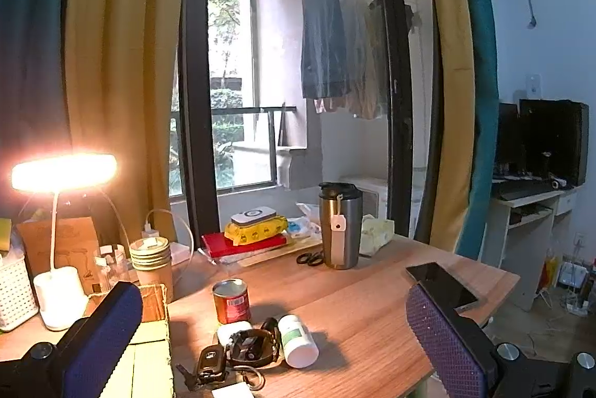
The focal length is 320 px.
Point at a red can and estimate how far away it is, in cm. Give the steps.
Pixel: (230, 300)
Edge pixels: (214, 303), (249, 298)
Size in pixels = sqrt((249 - 214)^2 + (303 - 298)^2) = 35 px
Physical size ≈ 5.4 cm
Distance = focal length * physical size / size in pixels = 320 * 5.4 / 35 = 49.4 cm
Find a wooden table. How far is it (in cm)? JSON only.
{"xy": [363, 333], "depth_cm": 43.3}
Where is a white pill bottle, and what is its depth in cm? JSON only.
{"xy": [298, 339], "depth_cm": 37.7}
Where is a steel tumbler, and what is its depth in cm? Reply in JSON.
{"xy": [339, 225], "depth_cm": 59.9}
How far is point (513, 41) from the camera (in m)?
1.542
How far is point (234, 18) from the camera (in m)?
1.004
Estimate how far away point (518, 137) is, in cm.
144.9
